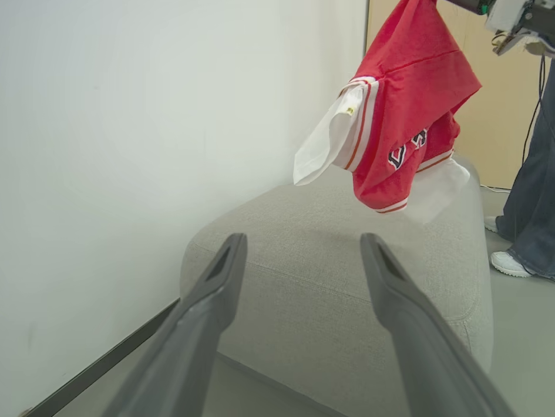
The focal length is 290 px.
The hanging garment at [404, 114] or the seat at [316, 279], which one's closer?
the hanging garment
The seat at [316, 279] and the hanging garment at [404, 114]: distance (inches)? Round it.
10in
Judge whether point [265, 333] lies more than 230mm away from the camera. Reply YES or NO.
YES
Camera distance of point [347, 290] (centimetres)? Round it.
40cm
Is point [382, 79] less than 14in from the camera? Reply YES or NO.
YES
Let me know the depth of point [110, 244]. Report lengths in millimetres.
659mm
